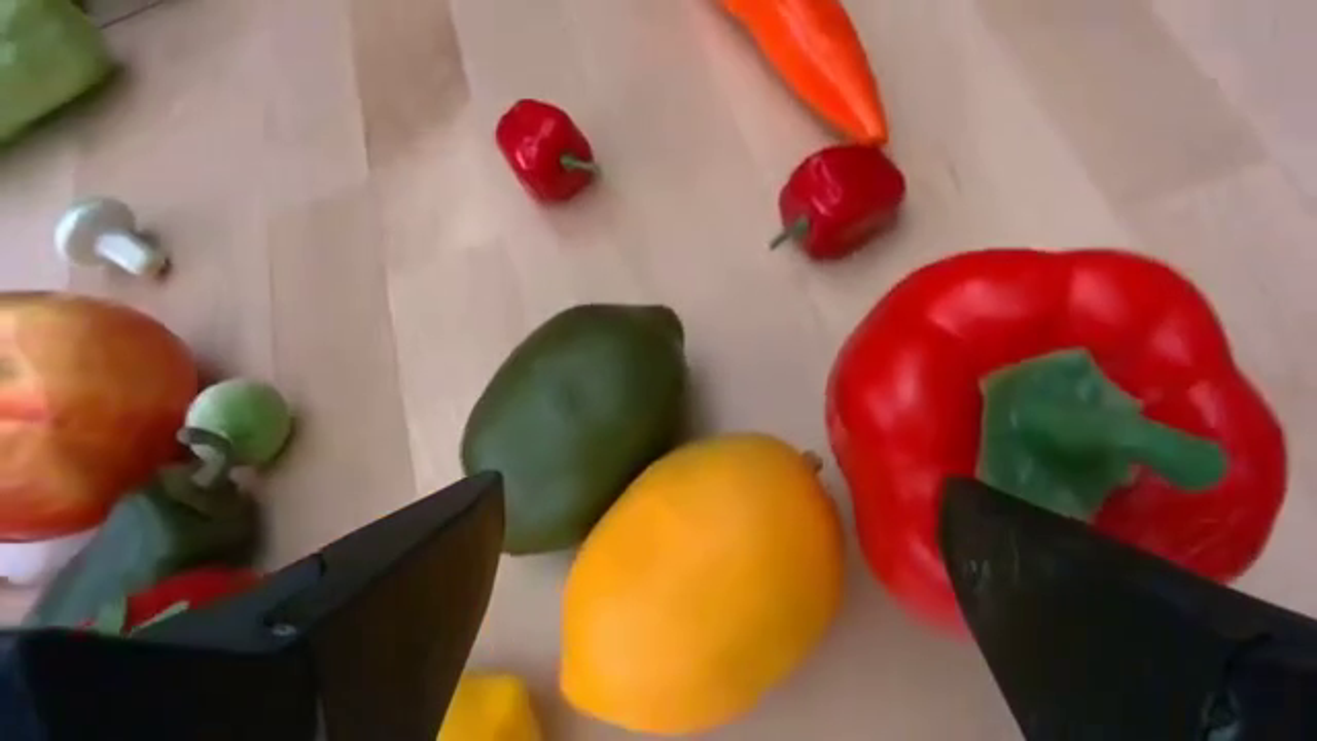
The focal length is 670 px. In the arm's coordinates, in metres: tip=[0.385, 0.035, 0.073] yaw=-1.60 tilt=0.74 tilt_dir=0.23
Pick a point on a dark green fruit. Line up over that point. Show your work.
Dark green fruit: pixel (579, 412)
Going straight down, the gripper lands at: (751, 525)
Offset right in the picture ≈ -0.043 m
Offset up in the picture ≈ 0.030 m
Picture right, in the arm's axes = (cos(yaw), sin(yaw)) = (cos(-1.60), sin(-1.60)) = (-0.029, -1.000)
Picture up, in the arm's axes = (-sin(yaw), cos(yaw)) = (1.000, -0.029)
Move = offset right × picture right + offset up × picture up = -0.043 × (-0.029, -1.000) + 0.030 × (1.000, -0.029) = (0.031, 0.042) m
Target = tip + move = (0.385, 0.035) + (0.031, 0.042) = (0.416, 0.077) m
Distance to move = √(0.031² + 0.042²) = 0.052 m
Lined up to begin with (within 0.02 m)? 0.052 ≥ 0.02, so no
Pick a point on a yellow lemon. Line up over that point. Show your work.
Yellow lemon: pixel (702, 597)
Going straight down, the gripper lands at: (751, 525)
Offset right in the picture ≈ -0.011 m
Offset up in the picture ≈ -0.015 m
Picture right, in the arm's axes = (cos(yaw), sin(yaw)) = (cos(-1.60), sin(-1.60)) = (-0.029, -1.000)
Picture up, in the arm's axes = (-sin(yaw), cos(yaw)) = (1.000, -0.029)
Move = offset right × picture right + offset up × picture up = -0.011 × (-0.029, -1.000) + (-0.015) × (1.000, -0.029) = (-0.015, 0.011) m
Target = tip + move = (0.385, 0.035) + (-0.015, 0.011) = (0.370, 0.046) m
Distance to move = √((-0.015)² + 0.011²) = 0.019 m
Lined up to begin with (within 0.02 m)? 0.019 < 0.02, so yes
